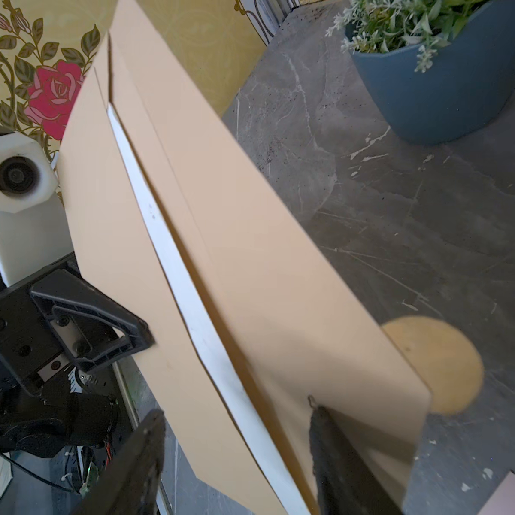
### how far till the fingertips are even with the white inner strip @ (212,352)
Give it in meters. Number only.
0.030

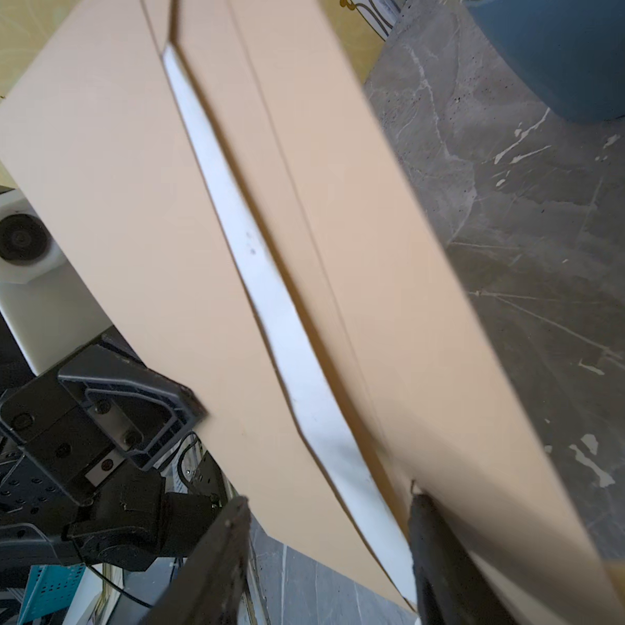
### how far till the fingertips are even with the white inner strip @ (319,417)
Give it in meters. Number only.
0.020

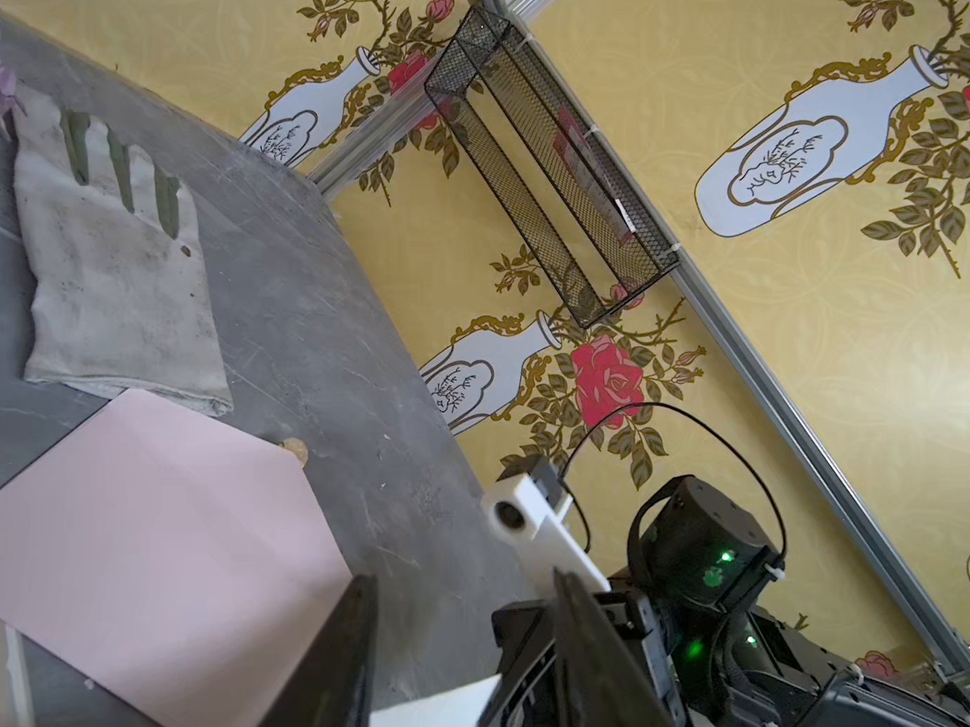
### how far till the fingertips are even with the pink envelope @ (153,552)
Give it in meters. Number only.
0.119

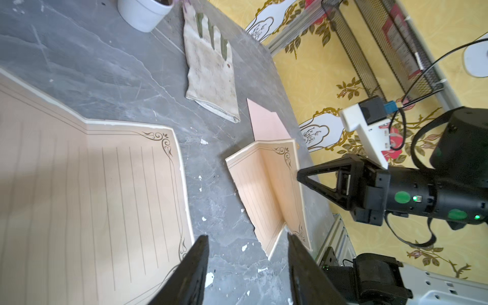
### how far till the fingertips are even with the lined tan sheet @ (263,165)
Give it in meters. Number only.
0.207

